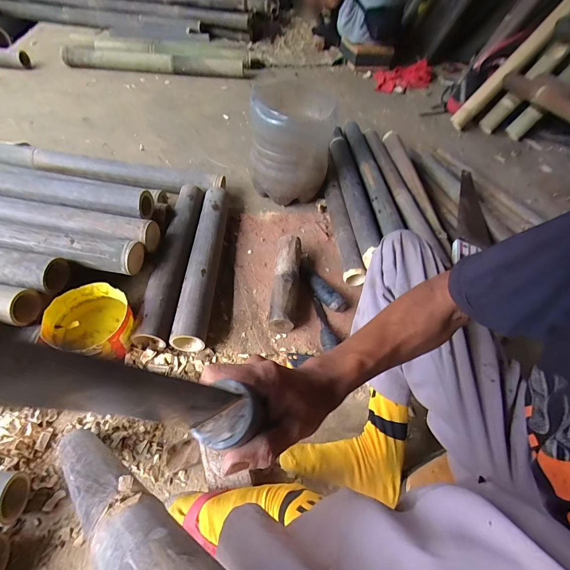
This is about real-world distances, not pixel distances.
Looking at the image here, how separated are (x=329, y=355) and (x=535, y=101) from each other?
4.122 feet

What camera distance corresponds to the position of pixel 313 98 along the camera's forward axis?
95.2 cm

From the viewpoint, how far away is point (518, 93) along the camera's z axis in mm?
1067

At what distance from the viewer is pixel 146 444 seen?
0.561 m

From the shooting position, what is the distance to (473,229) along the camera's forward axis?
828 millimetres

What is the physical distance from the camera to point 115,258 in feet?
2.151

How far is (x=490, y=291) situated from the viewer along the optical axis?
281 mm

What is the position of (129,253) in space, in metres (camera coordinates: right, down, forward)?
(-0.327, -0.066, 0.663)

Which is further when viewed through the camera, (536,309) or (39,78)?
(39,78)

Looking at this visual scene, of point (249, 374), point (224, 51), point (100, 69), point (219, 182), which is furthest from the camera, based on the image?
point (224, 51)

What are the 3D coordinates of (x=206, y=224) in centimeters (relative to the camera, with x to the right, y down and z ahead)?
(-20.4, -15.7, 81.9)

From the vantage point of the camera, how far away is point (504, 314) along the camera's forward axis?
281 millimetres

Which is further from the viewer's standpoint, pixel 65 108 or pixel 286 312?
pixel 65 108

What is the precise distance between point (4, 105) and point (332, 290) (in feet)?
4.761

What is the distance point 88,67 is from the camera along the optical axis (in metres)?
1.514

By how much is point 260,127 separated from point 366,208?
350 millimetres

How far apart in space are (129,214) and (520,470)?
0.849 m

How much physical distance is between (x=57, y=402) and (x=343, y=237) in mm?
717

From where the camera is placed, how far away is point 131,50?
1.539 metres

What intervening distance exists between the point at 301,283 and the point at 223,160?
651 mm

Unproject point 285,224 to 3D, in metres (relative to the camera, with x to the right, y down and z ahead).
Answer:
(0.001, -0.179, 0.929)

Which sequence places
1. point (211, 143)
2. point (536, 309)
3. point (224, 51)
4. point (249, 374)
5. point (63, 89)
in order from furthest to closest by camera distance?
point (224, 51) > point (63, 89) > point (211, 143) > point (536, 309) > point (249, 374)

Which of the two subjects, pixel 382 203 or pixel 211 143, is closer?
pixel 382 203
